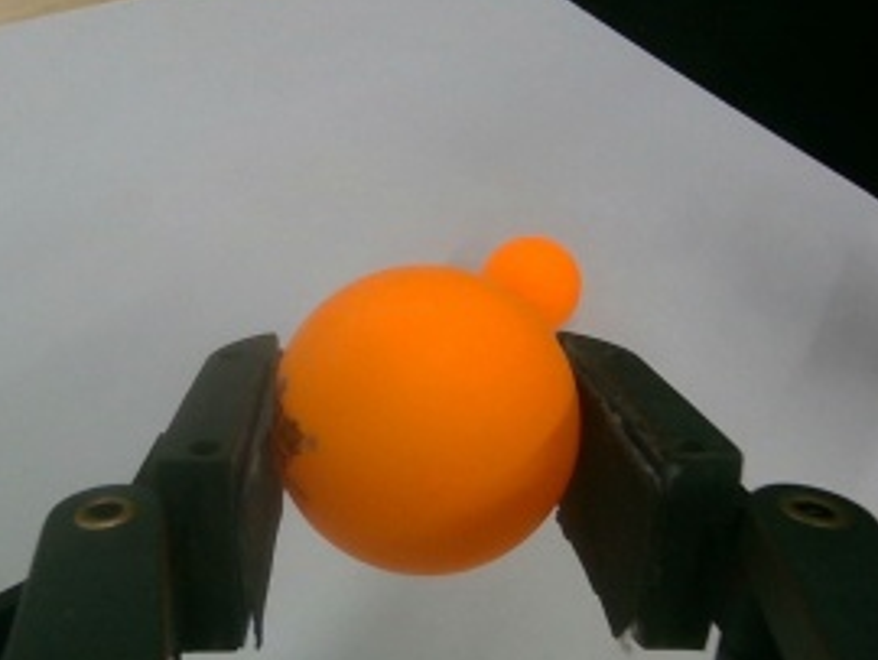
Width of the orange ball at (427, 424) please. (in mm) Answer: approximately 33 millimetres
